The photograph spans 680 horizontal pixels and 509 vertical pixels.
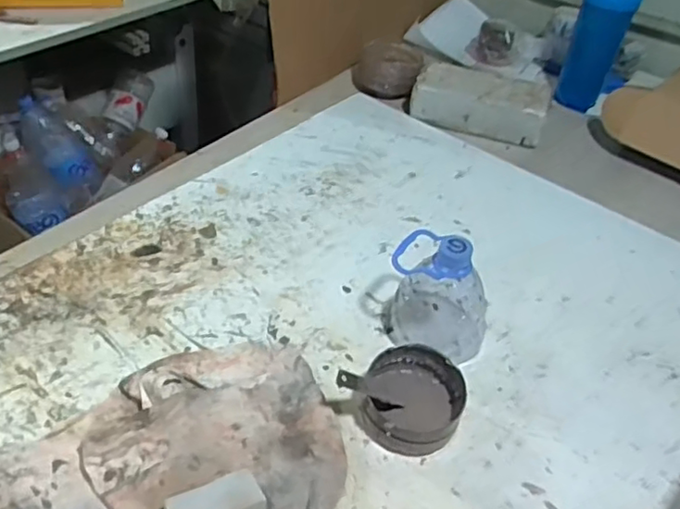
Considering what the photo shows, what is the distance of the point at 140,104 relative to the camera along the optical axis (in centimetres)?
172.8

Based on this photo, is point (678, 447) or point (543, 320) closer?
point (678, 447)

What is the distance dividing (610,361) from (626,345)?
0.033 metres

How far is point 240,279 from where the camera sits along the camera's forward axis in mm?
721

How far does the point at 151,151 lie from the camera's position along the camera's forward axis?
1663 mm

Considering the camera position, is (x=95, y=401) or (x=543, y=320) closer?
(x=95, y=401)

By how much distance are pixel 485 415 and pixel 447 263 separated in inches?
5.87

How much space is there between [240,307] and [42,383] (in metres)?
0.203

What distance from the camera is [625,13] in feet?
3.388

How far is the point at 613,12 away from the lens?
104.2 cm

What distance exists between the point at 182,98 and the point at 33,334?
152.5cm

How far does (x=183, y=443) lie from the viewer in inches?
21.23

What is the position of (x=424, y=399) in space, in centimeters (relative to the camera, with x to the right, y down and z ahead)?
(8.1, 13.8, 61.2)

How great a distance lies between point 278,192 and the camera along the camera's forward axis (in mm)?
852

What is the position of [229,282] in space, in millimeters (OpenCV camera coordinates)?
(-123, 31, 713)

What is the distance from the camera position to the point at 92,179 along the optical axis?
1.537 meters

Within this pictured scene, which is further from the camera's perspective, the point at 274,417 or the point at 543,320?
the point at 543,320

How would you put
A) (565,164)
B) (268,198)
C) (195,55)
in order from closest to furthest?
(268,198), (565,164), (195,55)

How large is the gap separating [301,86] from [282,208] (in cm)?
34.5

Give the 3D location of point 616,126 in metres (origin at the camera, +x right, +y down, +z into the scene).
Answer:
(0.429, -0.199, 0.998)

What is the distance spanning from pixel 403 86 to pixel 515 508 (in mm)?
726

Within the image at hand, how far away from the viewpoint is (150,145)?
5.489 feet

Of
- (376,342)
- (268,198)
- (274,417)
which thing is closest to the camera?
(274,417)
